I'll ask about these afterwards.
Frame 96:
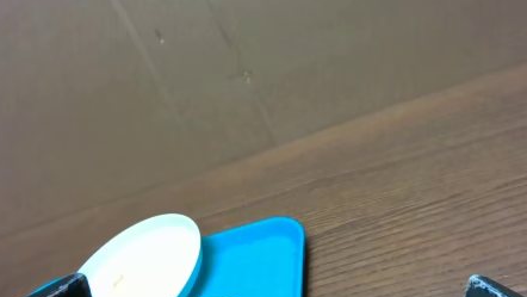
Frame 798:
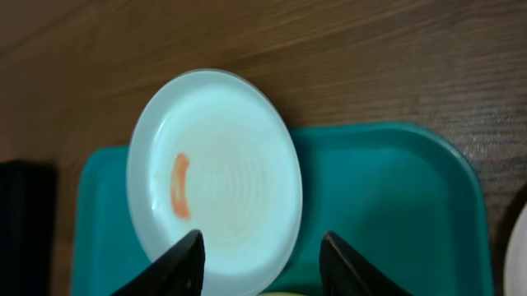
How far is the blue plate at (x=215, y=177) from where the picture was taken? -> Relative to the camera, the blue plate at (x=215, y=177) sits at a depth of 9.5 inches.
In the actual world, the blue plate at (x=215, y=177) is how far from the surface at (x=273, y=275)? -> Measured in 3D, the distance from the blue plate at (x=215, y=177) to the surface at (x=273, y=275) is 3.8 inches.
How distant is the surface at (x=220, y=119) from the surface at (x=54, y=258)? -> The Euclidean distance from the surface at (x=54, y=258) to the surface at (x=220, y=119) measures 13.7 inches.
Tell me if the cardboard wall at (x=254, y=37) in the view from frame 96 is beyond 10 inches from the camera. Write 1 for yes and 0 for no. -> 1
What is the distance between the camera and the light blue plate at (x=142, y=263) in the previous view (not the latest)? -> From where the picture was taken, the light blue plate at (x=142, y=263) in the previous view (not the latest) is about 18.9 inches away.
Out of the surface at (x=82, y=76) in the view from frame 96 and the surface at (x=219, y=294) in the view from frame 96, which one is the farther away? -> Given the surface at (x=82, y=76) in the view from frame 96 and the surface at (x=219, y=294) in the view from frame 96, the farther one from the lens is the surface at (x=82, y=76) in the view from frame 96.
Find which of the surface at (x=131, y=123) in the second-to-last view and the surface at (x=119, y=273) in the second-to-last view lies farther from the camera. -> From the camera's viewpoint, the farther of the surface at (x=131, y=123) in the second-to-last view and the surface at (x=119, y=273) in the second-to-last view is the surface at (x=131, y=123) in the second-to-last view.
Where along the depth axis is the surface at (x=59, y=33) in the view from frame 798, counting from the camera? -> The z-distance from the camera to the surface at (x=59, y=33) in the view from frame 798 is 17.4 inches.
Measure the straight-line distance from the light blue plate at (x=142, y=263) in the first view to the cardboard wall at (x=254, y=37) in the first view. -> The light blue plate at (x=142, y=263) in the first view and the cardboard wall at (x=254, y=37) in the first view are 13.5 inches apart.
